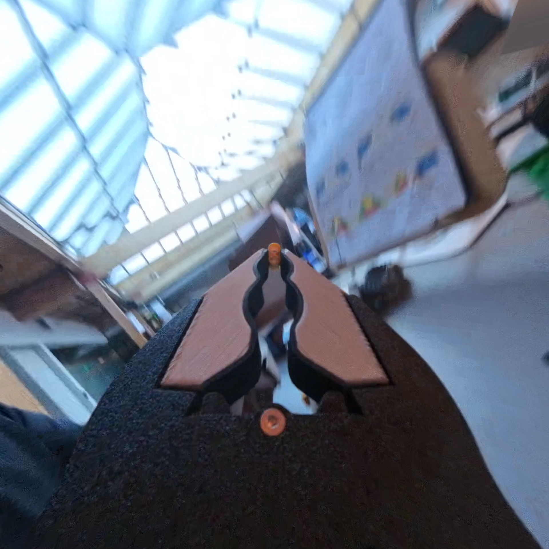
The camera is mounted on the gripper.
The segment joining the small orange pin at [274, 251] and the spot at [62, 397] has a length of 512 cm.
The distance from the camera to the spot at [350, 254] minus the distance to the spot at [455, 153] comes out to 17 cm.
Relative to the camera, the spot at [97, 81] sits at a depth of 358 cm.
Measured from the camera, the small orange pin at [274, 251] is 13 cm away.
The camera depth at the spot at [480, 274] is 29 cm.
